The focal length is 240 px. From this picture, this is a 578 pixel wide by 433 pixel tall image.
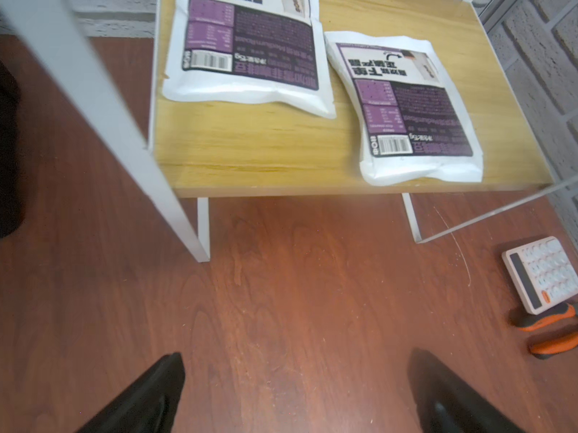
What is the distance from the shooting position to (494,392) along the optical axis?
11.30 inches

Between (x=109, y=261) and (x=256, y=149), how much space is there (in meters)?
0.214

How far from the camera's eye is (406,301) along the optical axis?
0.303 meters

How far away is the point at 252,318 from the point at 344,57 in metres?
0.240

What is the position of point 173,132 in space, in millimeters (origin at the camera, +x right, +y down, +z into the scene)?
(-61, -42, 133)

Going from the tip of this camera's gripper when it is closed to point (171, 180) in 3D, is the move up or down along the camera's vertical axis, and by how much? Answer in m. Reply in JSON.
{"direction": "up", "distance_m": 0.069}

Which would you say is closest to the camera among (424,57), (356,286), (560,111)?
(424,57)

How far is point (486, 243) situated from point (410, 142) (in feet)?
1.025

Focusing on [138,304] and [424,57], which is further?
[138,304]

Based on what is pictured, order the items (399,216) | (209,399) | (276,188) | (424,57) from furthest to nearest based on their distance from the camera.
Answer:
(399,216) > (209,399) > (424,57) > (276,188)

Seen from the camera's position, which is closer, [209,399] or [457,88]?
[457,88]

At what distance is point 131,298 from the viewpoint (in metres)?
0.246

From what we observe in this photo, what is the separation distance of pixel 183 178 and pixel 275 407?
0.230 metres

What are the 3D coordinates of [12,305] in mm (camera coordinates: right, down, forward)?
(-249, 75, 227)

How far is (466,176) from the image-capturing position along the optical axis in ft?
0.540

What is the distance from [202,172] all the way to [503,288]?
431mm

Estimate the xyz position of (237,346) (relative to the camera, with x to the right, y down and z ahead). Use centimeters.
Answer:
(-5.3, 12.6, 25.0)

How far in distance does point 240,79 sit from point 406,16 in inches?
7.04

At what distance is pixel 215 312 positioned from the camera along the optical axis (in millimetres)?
257

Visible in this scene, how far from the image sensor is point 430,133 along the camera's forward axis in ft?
0.540

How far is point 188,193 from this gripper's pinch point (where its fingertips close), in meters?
0.091

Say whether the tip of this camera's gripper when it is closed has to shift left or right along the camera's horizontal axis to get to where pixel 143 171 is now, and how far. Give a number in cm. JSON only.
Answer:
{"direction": "left", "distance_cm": 6.2}

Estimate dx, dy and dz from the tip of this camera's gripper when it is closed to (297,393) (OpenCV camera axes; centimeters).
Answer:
(0.6, 11.9, 15.2)

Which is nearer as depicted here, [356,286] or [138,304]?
[138,304]

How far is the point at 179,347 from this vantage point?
24.0cm

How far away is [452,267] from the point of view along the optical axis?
0.333 m

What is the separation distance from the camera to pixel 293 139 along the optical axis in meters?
0.147
